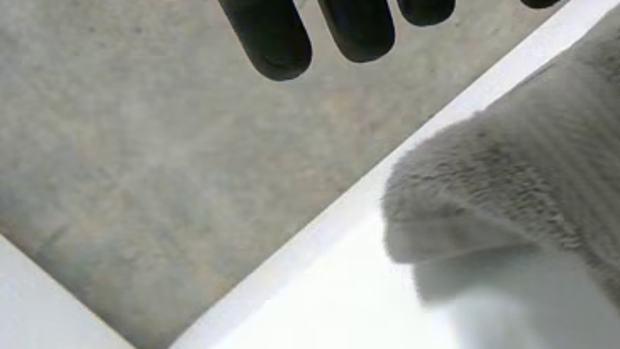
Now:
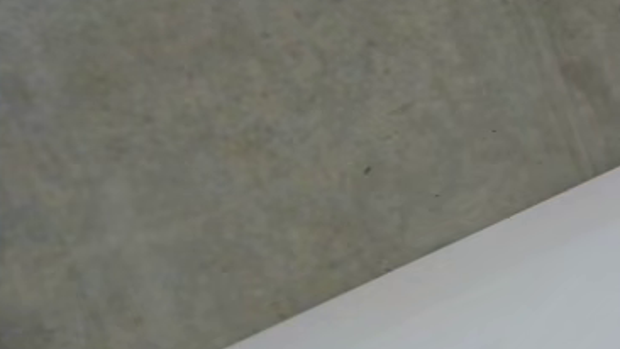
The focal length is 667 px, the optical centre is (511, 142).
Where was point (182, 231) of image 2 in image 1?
[215, 132]
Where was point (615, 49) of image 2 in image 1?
out of view
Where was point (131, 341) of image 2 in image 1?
[208, 249]
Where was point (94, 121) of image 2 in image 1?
[86, 46]
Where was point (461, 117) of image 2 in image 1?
out of view
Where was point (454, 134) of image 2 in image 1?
out of view
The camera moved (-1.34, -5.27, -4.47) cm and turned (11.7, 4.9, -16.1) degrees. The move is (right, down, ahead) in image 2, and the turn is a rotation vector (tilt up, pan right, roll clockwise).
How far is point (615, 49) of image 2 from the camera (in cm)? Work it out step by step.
In image 1: out of view, so can't triangulate
Depth by eye ~ 70.3 cm
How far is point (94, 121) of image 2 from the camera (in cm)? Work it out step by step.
In image 1: (86, 46)
Lens distortion: small
Without the rotation = (86, 46) rotated by (-11.7, -4.9, 16.1) degrees = (41, 54)
Disparity in y = 54 - 121 = -67 px
Pixels from centre = 54 - 142 = -88 px
Depth = (focal length * move down - pixels from centre * move ahead) / disparity = (667 * (-5.27) - (-88) * (-4.47)) / (-67) = (-3515.09 - 393.36) / (-67) = -3908.45 / (-67) = 58.3 cm
